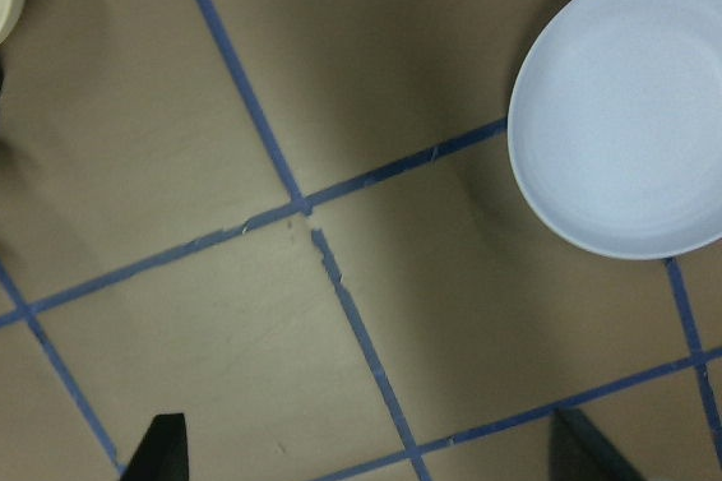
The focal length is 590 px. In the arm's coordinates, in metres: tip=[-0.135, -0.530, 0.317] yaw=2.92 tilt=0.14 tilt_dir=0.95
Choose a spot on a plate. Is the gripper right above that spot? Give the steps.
Plate: at (615, 126)
Where the gripper would land: (357, 184)
Gap right in the image ≈ 0.196 m
Gap up in the image ≈ 0.044 m
Image right, in the arm's axes = (cos(yaw), sin(yaw)) = (cos(2.92), sin(2.92)) = (-0.976, 0.220)
Image up, in the arm's axes = (-sin(yaw), cos(yaw)) = (-0.220, -0.976)
Move = gap right · image right + gap up · image up = 0.196 · (-0.976, 0.220) + 0.044 · (-0.220, -0.976) = (-0.201, 0.000) m
Target = tip + move = (-0.135, -0.530) + (-0.201, 0.000) = (-0.336, -0.530) m
Distance to move = √((-0.201)² + 0.000²) = 0.201 m
Lined up (within 0.02 m)? 0.201 ≥ 0.02, so no
